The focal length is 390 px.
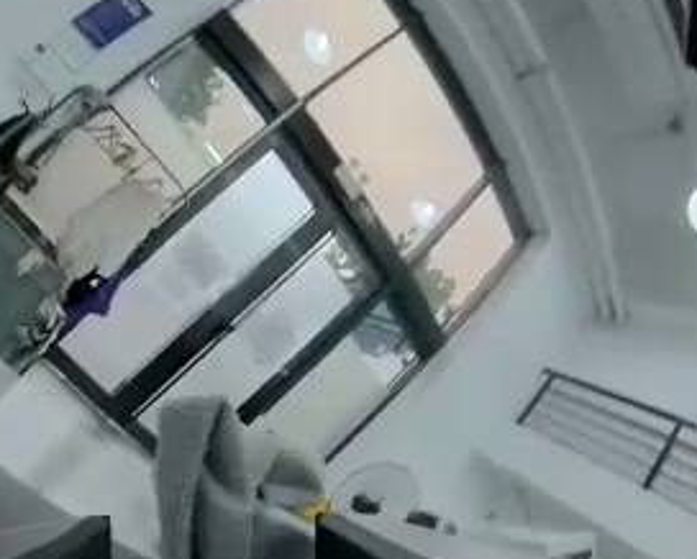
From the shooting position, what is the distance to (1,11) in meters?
1.542

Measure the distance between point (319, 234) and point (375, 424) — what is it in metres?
1.811

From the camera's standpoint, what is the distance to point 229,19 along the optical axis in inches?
102.69

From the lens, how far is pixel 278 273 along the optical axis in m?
3.025

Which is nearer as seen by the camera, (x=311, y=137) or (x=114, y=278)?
(x=114, y=278)

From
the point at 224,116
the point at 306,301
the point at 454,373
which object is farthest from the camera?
the point at 454,373

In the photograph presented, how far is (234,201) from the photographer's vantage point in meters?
2.800

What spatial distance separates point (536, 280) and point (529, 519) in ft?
11.003

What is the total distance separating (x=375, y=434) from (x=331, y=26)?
11.675ft

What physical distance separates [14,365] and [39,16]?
220.5 centimetres

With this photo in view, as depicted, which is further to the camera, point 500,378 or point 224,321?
point 500,378

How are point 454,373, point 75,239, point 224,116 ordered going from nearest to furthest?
point 75,239 < point 224,116 < point 454,373

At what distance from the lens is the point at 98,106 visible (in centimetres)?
191.3

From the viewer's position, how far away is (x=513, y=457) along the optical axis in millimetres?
3901

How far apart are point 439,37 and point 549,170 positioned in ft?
5.790

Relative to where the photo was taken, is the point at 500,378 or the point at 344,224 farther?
the point at 500,378

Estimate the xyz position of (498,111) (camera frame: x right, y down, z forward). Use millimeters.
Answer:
(1517, -1632, 3863)

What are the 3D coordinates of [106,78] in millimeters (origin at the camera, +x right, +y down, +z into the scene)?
(-1449, -1370, 2062)

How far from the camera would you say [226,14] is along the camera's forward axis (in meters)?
2.596

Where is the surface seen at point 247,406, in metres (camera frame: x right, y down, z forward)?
(-0.783, 1.027, 2.952)

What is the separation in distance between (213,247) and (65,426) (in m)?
1.630

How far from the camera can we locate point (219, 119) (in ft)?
8.834

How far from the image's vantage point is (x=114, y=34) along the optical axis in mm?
1968
